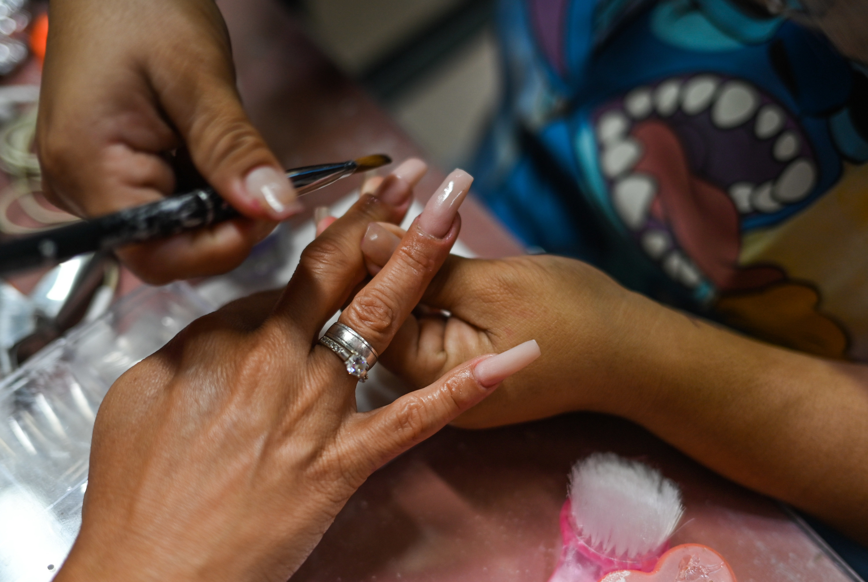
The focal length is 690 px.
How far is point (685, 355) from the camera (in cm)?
26.6
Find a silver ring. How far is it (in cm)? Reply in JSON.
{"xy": [351, 350], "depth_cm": 24.0}
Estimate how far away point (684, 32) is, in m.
0.312
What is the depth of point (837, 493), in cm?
26.6
